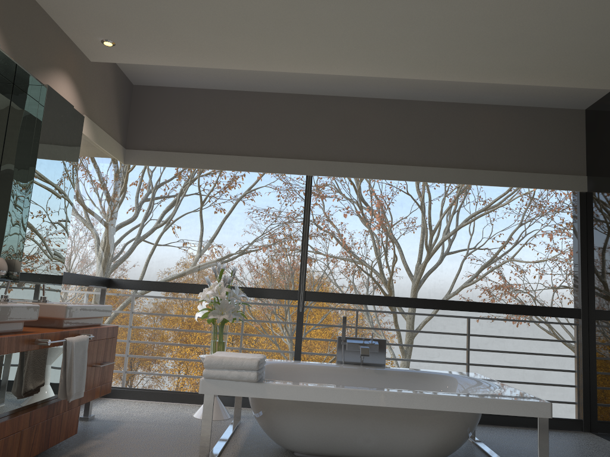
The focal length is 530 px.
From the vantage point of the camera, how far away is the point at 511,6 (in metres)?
3.15

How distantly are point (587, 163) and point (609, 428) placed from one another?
237 centimetres

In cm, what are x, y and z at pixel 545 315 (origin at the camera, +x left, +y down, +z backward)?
(-221, 85, -486)

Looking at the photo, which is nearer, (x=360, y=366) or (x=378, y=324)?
(x=360, y=366)

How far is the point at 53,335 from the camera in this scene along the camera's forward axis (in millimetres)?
2957

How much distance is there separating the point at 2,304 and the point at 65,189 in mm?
1573

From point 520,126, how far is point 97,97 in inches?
153

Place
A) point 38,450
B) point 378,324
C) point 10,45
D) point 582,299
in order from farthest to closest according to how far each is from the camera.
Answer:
point 378,324 > point 582,299 > point 10,45 > point 38,450

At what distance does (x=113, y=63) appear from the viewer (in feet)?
15.5

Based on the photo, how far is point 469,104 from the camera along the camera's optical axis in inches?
203

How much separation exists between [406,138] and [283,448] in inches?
119

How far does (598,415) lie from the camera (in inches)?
180

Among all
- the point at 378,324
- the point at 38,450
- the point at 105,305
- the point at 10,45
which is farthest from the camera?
the point at 378,324

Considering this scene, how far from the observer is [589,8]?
3.12 metres

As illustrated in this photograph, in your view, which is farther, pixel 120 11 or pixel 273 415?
pixel 120 11

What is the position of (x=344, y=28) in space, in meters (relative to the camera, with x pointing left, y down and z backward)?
(-0.26, -1.30, -3.51)

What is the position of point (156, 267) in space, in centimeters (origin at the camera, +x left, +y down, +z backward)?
(203, 60, -720)

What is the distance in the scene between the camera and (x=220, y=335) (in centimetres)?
437

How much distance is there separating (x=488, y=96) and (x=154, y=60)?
302 cm

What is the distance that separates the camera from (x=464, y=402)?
2.92 meters

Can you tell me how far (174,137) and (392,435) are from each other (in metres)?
3.41

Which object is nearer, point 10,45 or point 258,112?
point 10,45

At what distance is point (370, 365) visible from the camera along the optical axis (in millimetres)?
4284
